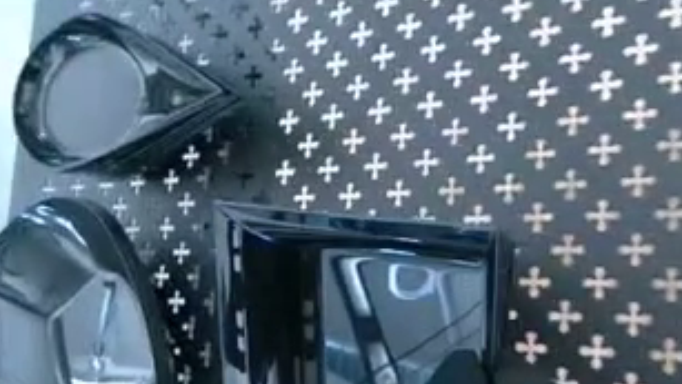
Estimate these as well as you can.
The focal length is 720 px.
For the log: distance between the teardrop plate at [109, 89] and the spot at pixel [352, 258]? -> Close to 12.4 cm.
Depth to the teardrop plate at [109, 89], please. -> Estimated at 25.7 cm.
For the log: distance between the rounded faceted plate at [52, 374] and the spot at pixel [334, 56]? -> Just about 13.0 cm.
